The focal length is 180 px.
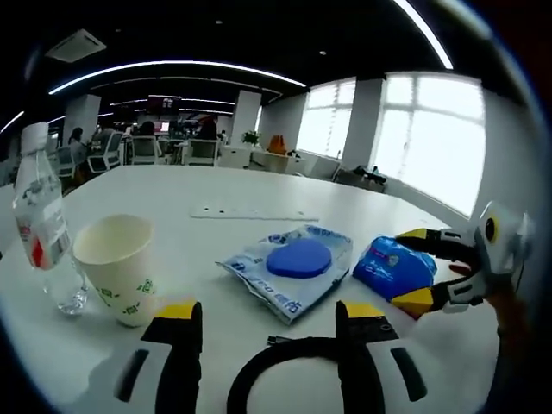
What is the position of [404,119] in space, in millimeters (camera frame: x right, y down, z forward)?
(1760, -1346, 1761)

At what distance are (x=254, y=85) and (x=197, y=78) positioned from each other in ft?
5.45

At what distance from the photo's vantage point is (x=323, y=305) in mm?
191

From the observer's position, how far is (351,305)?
8.8cm

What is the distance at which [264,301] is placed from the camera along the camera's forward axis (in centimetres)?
17.1

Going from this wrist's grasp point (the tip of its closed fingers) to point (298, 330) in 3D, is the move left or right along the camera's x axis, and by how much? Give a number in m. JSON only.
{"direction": "right", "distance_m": 0.025}

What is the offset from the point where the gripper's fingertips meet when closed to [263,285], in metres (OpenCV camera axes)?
(-0.010, 0.021, 0.061)

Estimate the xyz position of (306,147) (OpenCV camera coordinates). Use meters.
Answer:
(0.690, -1.570, 3.812)

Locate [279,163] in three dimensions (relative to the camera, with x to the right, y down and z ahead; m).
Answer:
(0.061, -0.967, 3.162)

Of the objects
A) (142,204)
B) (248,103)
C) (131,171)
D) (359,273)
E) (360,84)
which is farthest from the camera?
(248,103)

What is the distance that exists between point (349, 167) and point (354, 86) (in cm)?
158.2

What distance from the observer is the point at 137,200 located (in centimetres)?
34.0

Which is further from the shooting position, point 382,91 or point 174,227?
point 382,91

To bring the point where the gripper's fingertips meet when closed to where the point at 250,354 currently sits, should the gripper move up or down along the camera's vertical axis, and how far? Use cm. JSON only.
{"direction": "down", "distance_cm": 6.6}

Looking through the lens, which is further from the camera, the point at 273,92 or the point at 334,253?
the point at 273,92

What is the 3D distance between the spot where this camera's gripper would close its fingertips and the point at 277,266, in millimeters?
92

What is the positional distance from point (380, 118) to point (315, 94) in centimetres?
201.3

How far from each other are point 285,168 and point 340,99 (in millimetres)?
1780

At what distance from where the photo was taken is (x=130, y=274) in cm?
9.7

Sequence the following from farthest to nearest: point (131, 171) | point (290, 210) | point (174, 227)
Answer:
point (131, 171) > point (290, 210) > point (174, 227)

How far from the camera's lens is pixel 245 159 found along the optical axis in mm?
3174

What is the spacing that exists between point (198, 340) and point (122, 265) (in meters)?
0.07

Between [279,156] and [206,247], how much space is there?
3.03 meters

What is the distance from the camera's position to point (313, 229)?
327mm

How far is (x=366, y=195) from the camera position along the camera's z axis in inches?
37.56

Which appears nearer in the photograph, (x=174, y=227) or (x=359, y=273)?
(x=359, y=273)

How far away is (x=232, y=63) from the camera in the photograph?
291.0 centimetres
